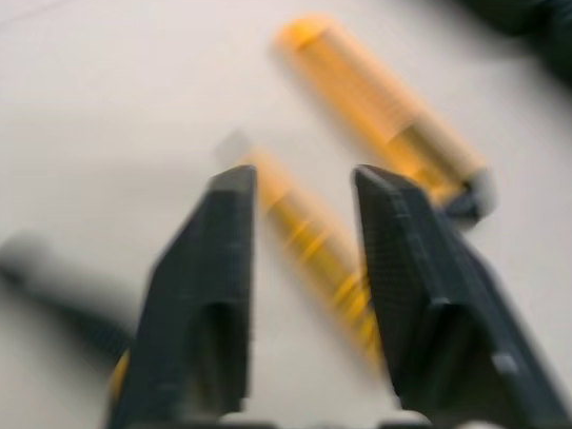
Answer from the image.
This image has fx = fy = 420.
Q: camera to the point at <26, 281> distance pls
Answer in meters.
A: 0.173 meters
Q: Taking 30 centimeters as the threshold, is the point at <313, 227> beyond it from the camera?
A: no
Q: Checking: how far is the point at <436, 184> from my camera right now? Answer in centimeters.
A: 19.4 centimeters
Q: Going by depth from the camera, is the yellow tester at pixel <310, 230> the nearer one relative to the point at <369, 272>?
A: no
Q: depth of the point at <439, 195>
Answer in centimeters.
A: 19.0 centimeters
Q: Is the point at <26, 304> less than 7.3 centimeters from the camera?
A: no
